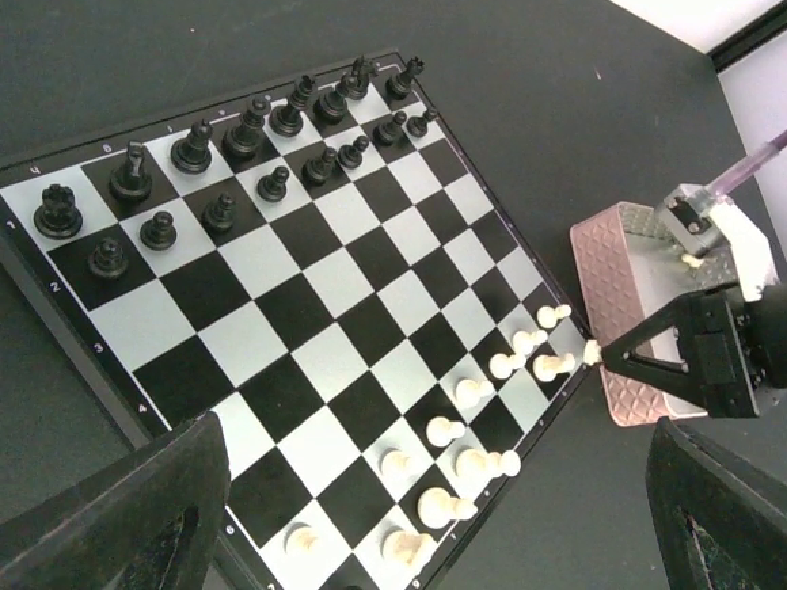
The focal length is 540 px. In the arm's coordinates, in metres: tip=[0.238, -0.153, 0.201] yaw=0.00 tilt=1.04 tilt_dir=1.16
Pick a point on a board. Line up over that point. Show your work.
Board: pixel (327, 324)
Where the gripper would land: (213, 495)
Offset right in the picture ≈ 0.044 m
Offset up in the picture ≈ 0.087 m
Picture right, in the arm's axes = (cos(yaw), sin(yaw)) = (cos(0.00), sin(0.00)) = (1.000, 0.000)
Picture up, in the arm's axes = (-sin(yaw), cos(yaw)) = (0.000, 1.000)
Move = offset right * picture right + offset up * picture up = 0.044 * (1.000, 0.000) + 0.087 * (0.000, 1.000) = (0.044, 0.087) m
New position = tip + move = (0.238, -0.153) + (0.044, 0.087) = (0.282, -0.066) m
Distance to move = sqrt(0.044^2 + 0.087^2) = 0.097 m
Lined up before the move (within 0.02 m)? 0.097 >= 0.02, so no
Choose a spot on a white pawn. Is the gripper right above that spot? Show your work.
White pawn: pixel (438, 507)
Where the gripper would land: (213, 495)
Offset right in the picture ≈ 0.110 m
Offset up in the picture ≈ -0.001 m
Picture right, in the arm's axes = (cos(yaw), sin(yaw)) = (cos(0.00), sin(0.00)) = (1.000, 0.000)
Picture up, in the arm's axes = (-sin(yaw), cos(yaw)) = (0.000, 1.000)
Move = offset right * picture right + offset up * picture up = 0.110 * (1.000, 0.000) + (-0.001) * (0.000, 1.000) = (0.110, -0.001) m
New position = tip + move = (0.238, -0.153) + (0.110, -0.001) = (0.348, -0.154) m
Distance to move = sqrt(0.110^2 + (-0.001)^2) = 0.110 m
Lined up (within 0.02 m)? 0.110 >= 0.02, so no
